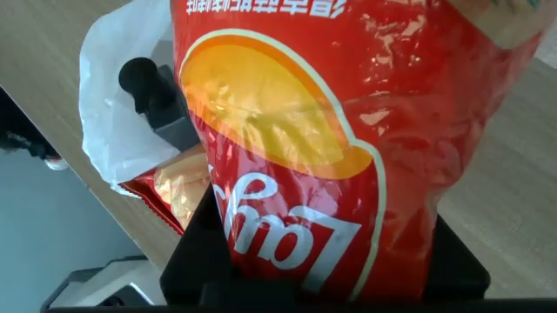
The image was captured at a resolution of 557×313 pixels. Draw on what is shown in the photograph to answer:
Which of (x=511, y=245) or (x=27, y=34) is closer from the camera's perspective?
(x=511, y=245)

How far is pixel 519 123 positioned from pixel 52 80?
1.897ft

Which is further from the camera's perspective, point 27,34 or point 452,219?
point 27,34

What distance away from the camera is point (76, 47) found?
38.7 centimetres

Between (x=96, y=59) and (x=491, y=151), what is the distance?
1.475 ft

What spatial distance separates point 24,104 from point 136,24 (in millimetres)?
192

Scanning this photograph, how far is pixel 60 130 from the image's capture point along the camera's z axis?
0.354m

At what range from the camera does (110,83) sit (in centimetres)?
30.3

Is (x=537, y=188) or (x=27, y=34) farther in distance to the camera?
(x=27, y=34)

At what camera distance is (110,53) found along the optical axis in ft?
1.037

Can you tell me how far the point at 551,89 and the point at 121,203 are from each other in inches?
20.08

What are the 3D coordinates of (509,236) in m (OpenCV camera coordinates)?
(0.238, 0.083, 0.290)

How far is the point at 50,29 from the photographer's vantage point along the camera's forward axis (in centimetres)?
39.9

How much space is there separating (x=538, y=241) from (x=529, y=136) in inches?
4.46

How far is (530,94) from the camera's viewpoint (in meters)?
0.325

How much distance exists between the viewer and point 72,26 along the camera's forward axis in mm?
397

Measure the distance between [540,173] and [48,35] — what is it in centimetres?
64.0

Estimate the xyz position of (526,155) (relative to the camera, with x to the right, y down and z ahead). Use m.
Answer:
(0.273, -0.001, 0.308)

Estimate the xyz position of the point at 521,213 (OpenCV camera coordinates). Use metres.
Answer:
(0.255, 0.060, 0.294)

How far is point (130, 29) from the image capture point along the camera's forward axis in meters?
0.324

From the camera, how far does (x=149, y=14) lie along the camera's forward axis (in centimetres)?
33.1
